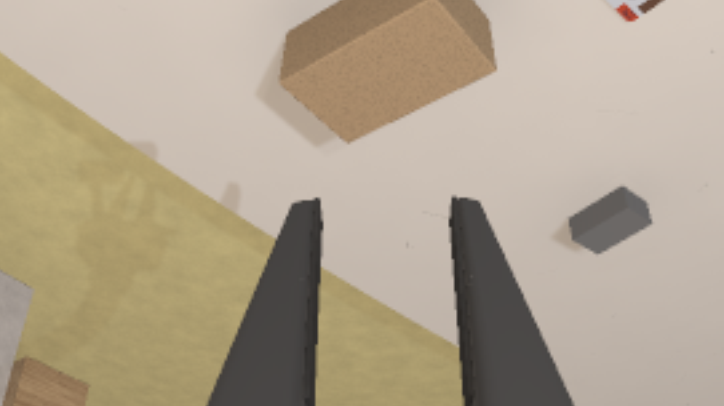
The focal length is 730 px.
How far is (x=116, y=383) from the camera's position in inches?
92.14

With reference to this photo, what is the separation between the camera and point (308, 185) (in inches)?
13.96

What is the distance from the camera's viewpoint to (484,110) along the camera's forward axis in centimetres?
30.9

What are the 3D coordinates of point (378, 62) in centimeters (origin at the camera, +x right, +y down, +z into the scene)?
(0.5, -4.9, 24.9)

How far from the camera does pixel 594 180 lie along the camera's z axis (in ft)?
1.134

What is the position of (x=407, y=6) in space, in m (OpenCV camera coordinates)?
(0.015, -0.064, 0.232)

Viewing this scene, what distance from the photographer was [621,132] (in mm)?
318

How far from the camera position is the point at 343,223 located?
0.379m

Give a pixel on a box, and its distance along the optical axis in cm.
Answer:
[388, 49], 24.4 cm

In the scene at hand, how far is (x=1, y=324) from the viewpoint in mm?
1723

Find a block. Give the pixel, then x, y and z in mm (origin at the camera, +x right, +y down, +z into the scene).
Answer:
(610, 220), at (123, 10, 349)

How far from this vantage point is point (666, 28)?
0.878ft
